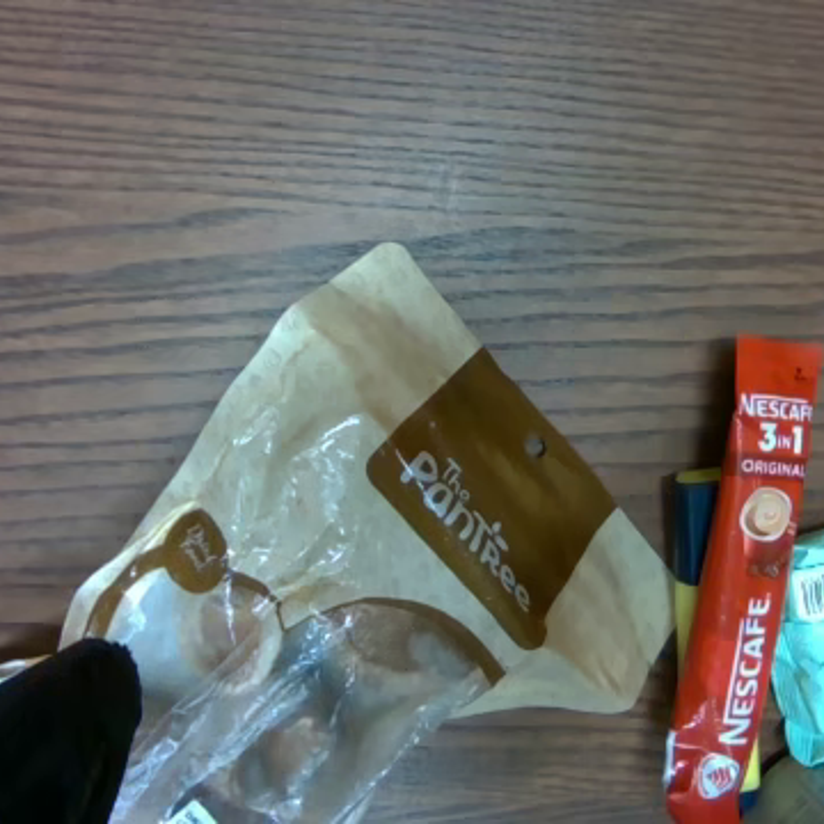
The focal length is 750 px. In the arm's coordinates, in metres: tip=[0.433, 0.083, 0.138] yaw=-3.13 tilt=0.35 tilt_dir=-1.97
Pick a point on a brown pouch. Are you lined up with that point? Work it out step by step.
Brown pouch: pixel (458, 486)
Where the gripper would land: (438, 494)
Gap right in the picture ~ 0.006 m
Gap up in the picture ~ 0.002 m
Picture right, in the arm's axes = (cos(yaw), sin(yaw)) = (cos(-3.13), sin(-3.13)) = (-1.000, -0.012)
Picture up, in the arm's axes = (-sin(yaw), cos(yaw)) = (0.012, -1.000)
Move = gap right * picture right + gap up * picture up = 0.006 * (-1.000, -0.012) + 0.002 * (0.012, -1.000) = (-0.006, -0.002) m
Target = tip + move = (0.433, 0.083) + (-0.006, -0.002) = (0.427, 0.081) m
Length of the move = sqrt((-0.006)**2 + (-0.002)**2) = 0.006 m
Lined up (within 0.02 m)? 0.006 < 0.02, so yes
